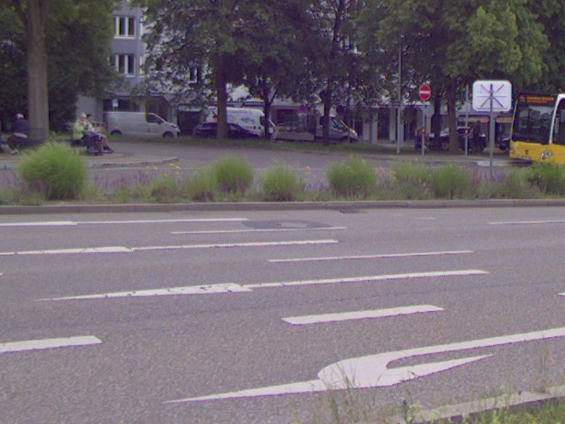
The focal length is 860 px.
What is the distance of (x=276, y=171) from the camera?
17267 mm

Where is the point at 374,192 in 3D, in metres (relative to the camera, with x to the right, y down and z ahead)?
(1.95, -0.39, 17.98)

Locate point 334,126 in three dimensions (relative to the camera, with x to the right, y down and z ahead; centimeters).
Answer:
(363, -562, 5888)

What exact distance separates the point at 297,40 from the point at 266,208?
94.5 ft

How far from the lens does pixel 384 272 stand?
28.6ft

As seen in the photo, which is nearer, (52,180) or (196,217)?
(196,217)

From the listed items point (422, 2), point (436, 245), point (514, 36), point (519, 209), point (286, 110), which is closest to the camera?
point (436, 245)

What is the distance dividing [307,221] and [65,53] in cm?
3708

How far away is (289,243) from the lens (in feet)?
35.1

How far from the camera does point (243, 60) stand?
43926 millimetres

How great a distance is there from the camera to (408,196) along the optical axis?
1831 cm

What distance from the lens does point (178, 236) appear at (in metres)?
11.1

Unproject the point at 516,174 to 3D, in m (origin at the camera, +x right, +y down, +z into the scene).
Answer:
(5.56, -0.84, 20.17)

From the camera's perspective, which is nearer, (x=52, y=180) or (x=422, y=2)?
(x=52, y=180)

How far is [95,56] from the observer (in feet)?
160

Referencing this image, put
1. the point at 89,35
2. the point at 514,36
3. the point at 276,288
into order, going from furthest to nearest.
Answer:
the point at 89,35, the point at 514,36, the point at 276,288

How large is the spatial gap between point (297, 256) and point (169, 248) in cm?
155

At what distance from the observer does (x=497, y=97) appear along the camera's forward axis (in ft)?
69.3

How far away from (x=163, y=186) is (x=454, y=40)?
22452mm

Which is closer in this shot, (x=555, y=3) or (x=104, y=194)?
(x=104, y=194)

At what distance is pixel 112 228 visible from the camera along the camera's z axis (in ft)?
39.3

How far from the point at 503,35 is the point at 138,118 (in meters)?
27.5

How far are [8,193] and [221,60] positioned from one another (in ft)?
102
